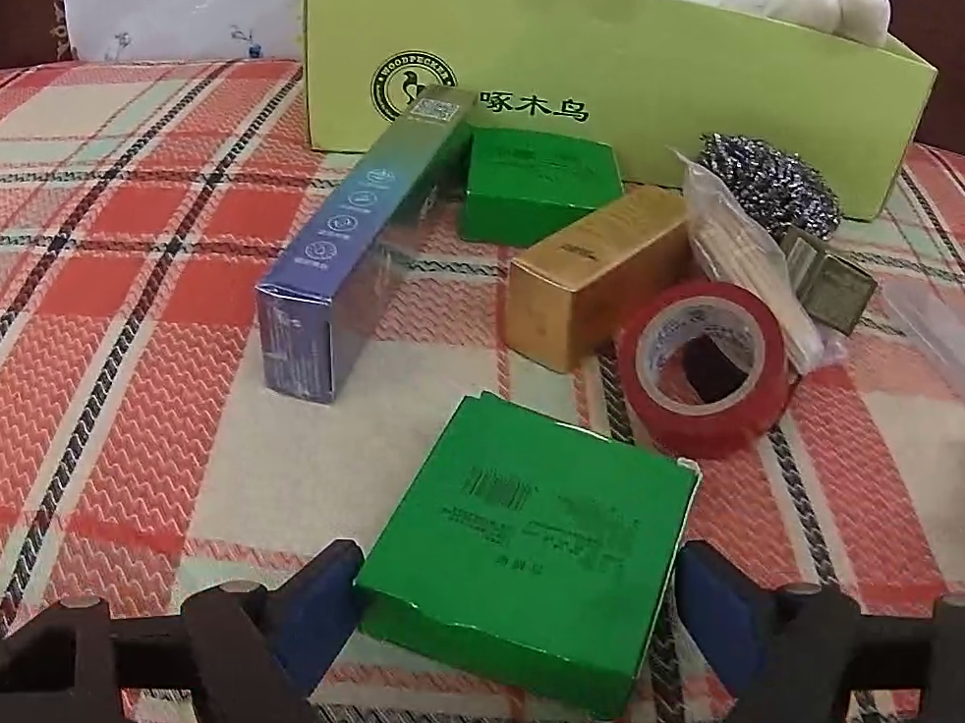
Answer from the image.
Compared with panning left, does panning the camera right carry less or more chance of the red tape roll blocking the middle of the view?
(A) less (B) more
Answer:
B
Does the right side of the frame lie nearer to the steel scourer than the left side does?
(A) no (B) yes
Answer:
B
